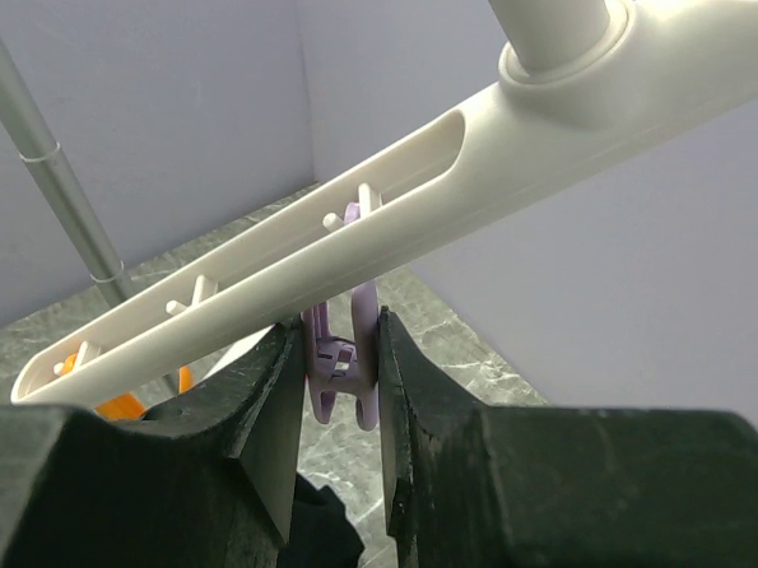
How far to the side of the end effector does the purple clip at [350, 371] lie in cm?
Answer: right by 0.3 cm
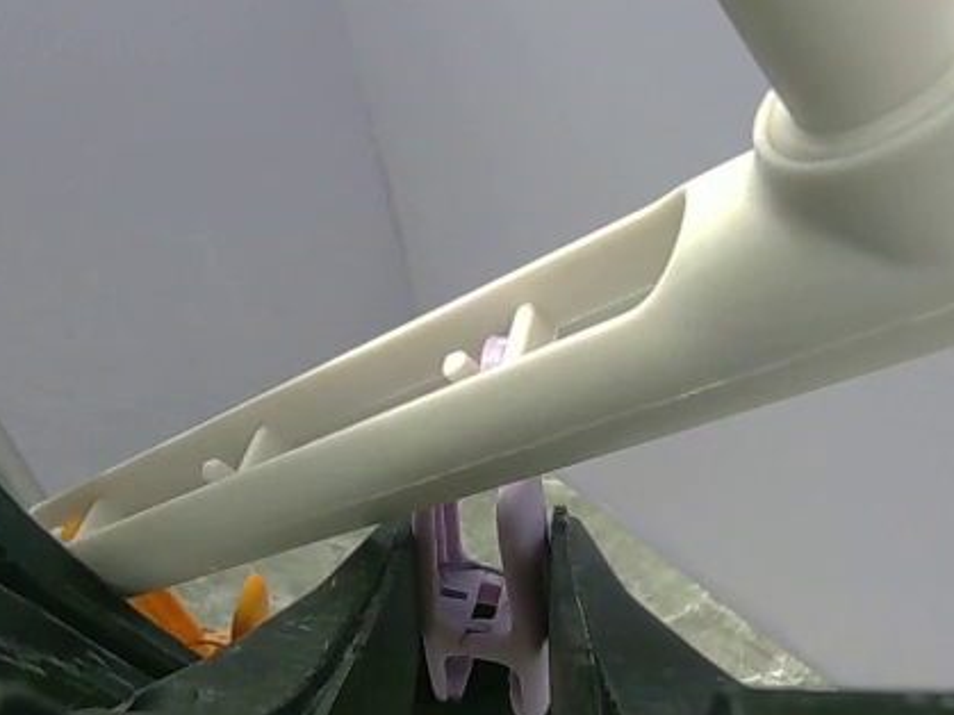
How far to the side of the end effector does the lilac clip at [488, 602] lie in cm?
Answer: right by 0.1 cm
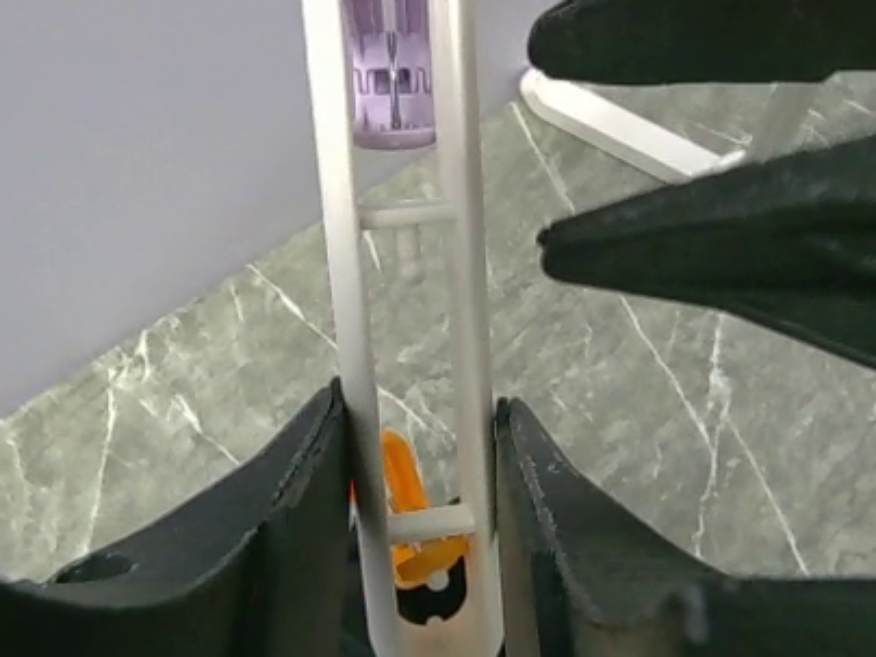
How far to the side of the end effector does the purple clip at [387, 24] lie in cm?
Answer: left by 0.6 cm
